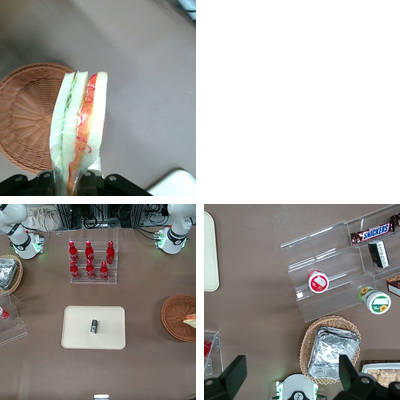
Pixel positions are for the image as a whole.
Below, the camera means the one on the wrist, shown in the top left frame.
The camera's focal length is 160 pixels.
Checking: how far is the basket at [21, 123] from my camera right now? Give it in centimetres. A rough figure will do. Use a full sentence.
The basket at [21, 123] lies at roughly 44 cm from the camera.

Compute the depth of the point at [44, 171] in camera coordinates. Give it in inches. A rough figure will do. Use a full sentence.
The estimated depth of the point at [44, 171] from the camera is 5 in.

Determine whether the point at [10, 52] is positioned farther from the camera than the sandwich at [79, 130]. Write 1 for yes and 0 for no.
1

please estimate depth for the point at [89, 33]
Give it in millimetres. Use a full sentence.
The distance from the camera to the point at [89, 33] is 416 mm.

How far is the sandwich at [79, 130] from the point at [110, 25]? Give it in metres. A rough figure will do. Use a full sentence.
Taking depth into account, the sandwich at [79, 130] and the point at [110, 25] are 0.35 m apart.

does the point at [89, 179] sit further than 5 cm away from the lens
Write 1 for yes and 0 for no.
1

